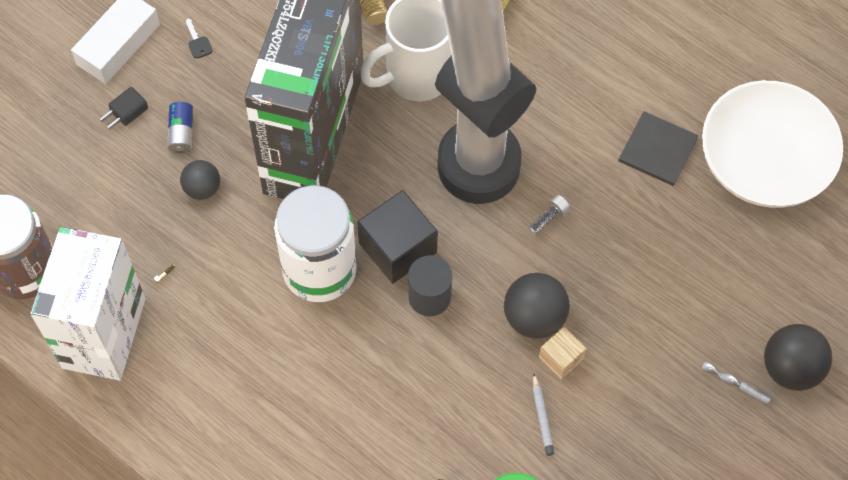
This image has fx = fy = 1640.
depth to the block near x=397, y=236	1.66 m
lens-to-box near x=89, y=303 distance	1.53 m
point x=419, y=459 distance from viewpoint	1.63 m
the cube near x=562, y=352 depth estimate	1.64 m
